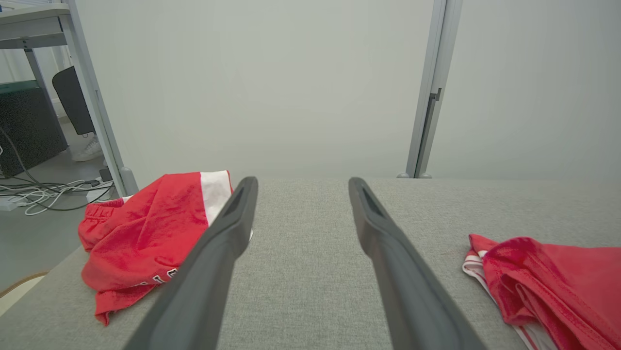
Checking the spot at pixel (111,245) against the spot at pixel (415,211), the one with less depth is the spot at pixel (111,245).
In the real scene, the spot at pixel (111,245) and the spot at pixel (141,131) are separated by 26.5in, point to point.
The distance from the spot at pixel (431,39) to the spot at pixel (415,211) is 19.6in.
